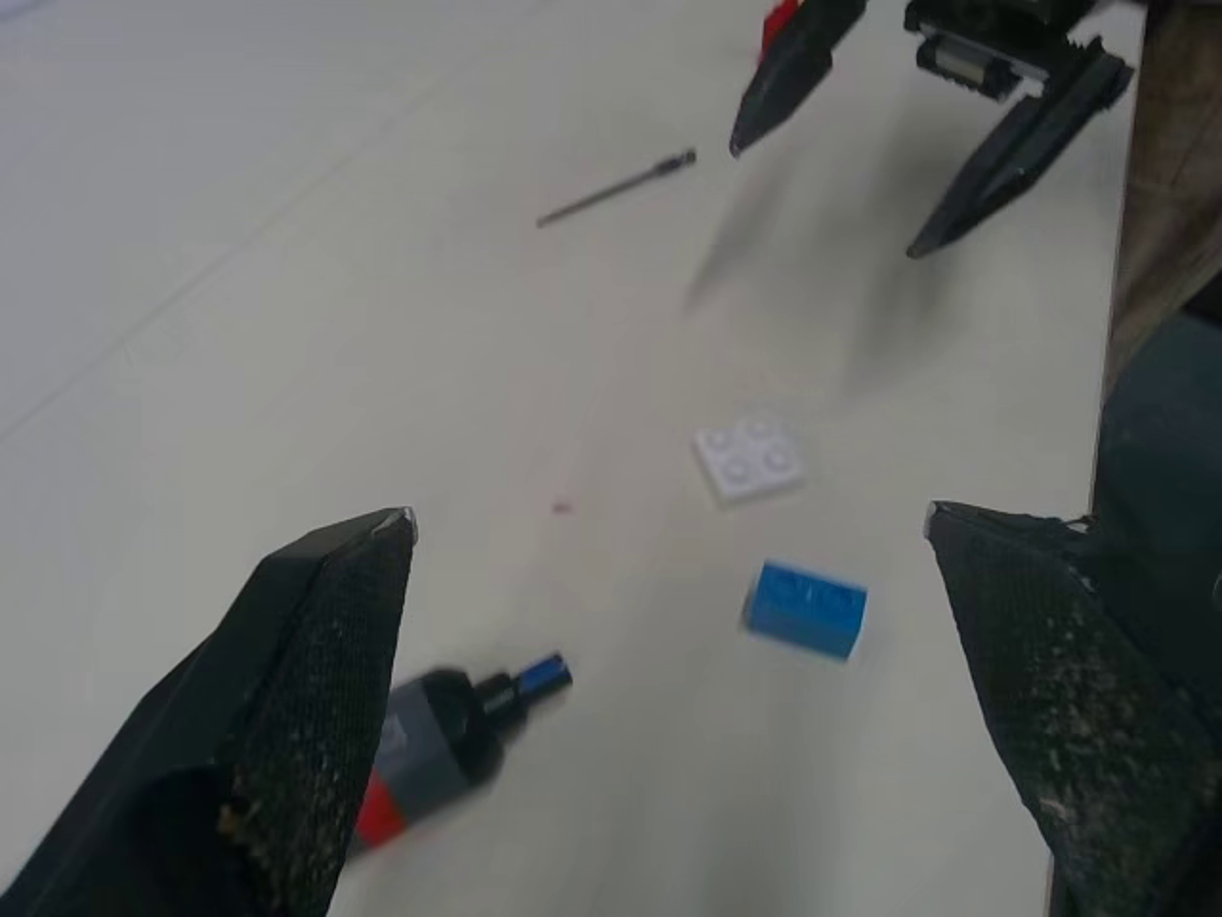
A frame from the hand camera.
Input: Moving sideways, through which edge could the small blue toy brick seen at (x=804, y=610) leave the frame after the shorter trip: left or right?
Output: Right.
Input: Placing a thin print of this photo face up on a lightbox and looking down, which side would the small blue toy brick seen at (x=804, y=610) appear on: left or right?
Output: Right.
